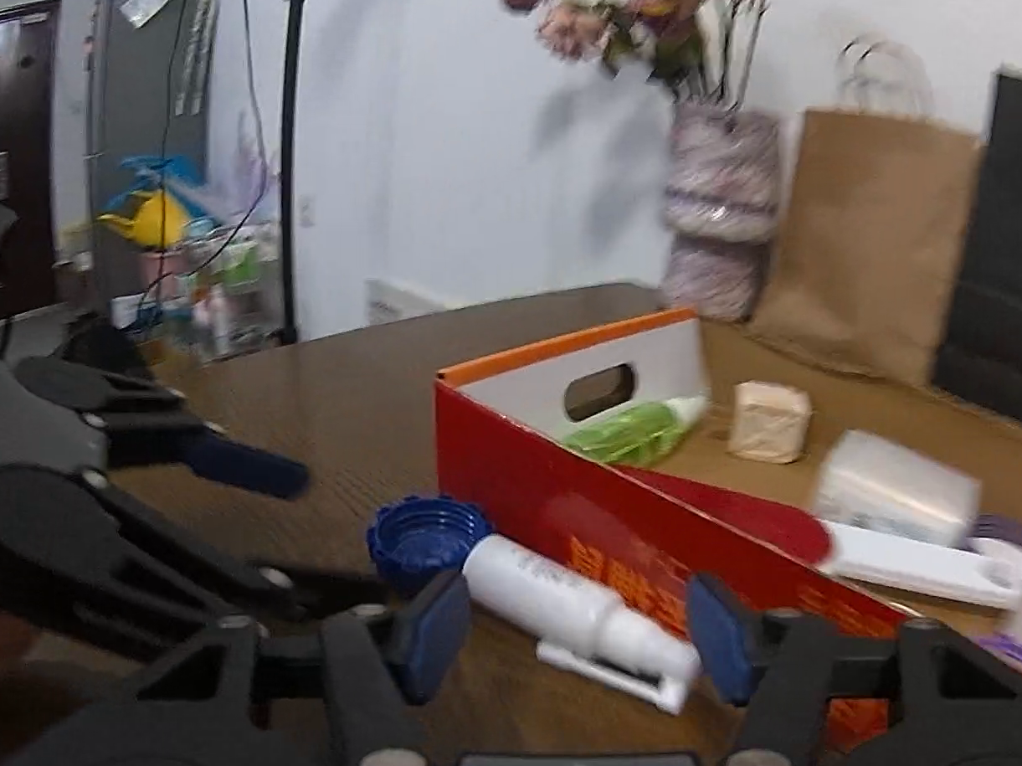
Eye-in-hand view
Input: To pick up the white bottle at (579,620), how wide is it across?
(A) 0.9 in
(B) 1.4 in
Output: B
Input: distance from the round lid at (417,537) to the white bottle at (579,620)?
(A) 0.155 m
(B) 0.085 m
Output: B
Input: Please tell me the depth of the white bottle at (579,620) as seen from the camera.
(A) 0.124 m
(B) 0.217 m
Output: B
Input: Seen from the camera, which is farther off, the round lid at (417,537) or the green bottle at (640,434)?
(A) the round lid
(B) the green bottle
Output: B
